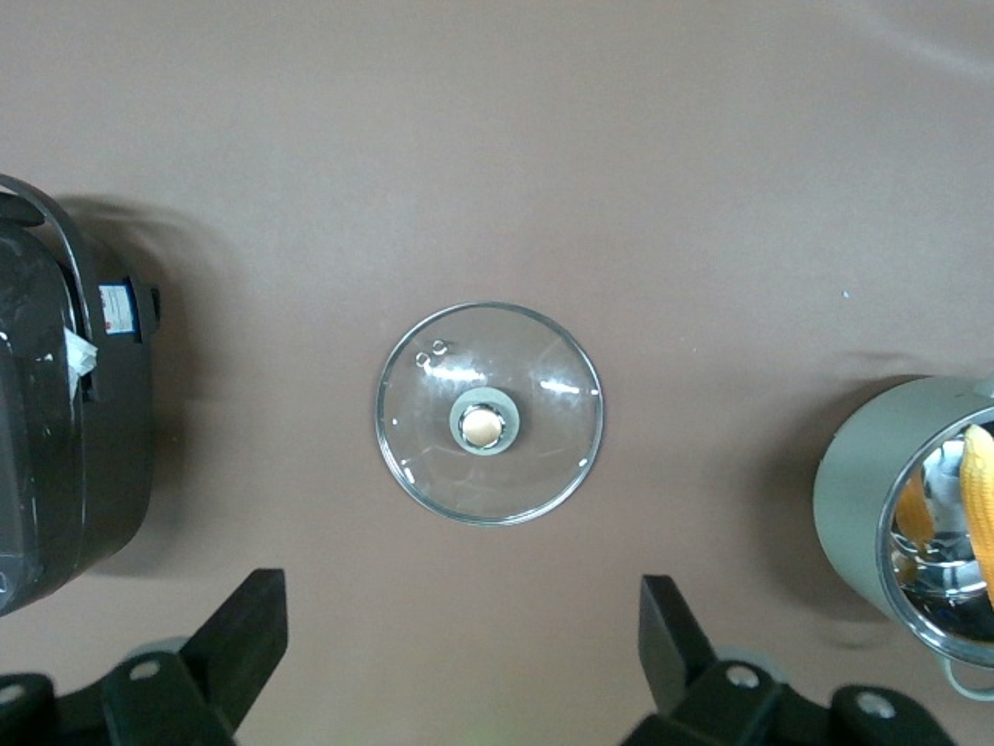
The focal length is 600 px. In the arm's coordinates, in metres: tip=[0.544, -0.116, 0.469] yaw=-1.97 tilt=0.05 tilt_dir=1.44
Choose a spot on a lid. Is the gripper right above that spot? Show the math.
Lid: at (488, 400)
Spot straight below the gripper: (514, 393)
Error right in the image ≈ -0.024 m
Error up in the image ≈ -0.002 m
Image right, in the arm's axes = (cos(yaw), sin(yaw)) = (cos(-1.97), sin(-1.97)) = (-0.389, -0.921)
Image up, in the arm's axes = (-sin(yaw), cos(yaw)) = (0.921, -0.389)
Move = error right * image right + error up * image up = -0.024 * (-0.389, -0.921) + (-0.002) * (0.921, -0.389) = (0.007, 0.023) m
Target = tip + move = (0.544, -0.116) + (0.007, 0.023) = (0.551, -0.093) m
Length of the move = sqrt(0.007^2 + 0.023^2) = 0.024 m
Lined up (within 0.02 m)? 0.024 >= 0.02, so no
